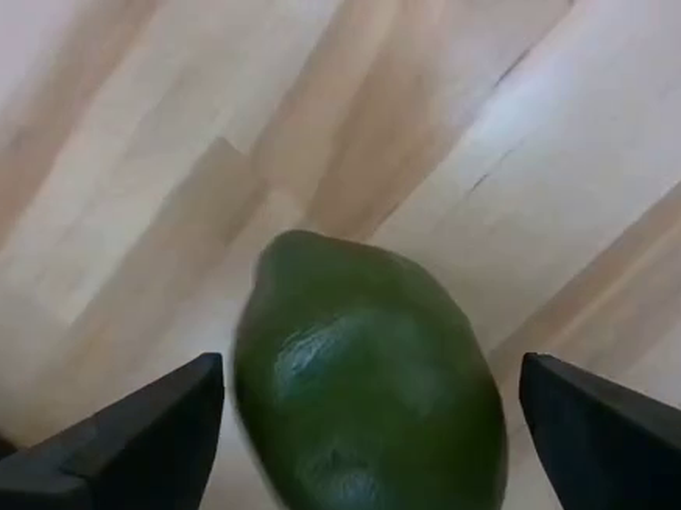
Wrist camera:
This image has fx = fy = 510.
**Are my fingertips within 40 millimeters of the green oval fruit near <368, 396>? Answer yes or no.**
yes

